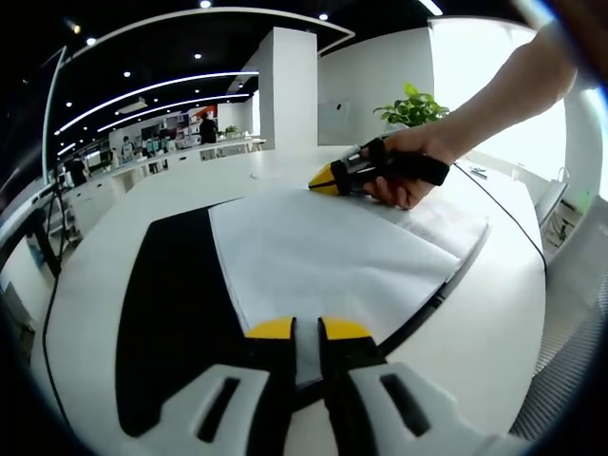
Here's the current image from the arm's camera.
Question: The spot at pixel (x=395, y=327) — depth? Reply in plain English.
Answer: It's roughly 4.3 inches from the lens.

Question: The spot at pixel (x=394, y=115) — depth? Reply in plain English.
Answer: It's roughly 29.3 inches from the lens.

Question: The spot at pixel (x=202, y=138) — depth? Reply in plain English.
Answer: It's roughly 145.2 inches from the lens.

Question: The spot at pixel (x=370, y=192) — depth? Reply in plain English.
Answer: It's roughly 10.7 inches from the lens.

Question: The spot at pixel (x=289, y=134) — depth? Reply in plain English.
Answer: It's roughly 106.3 inches from the lens.

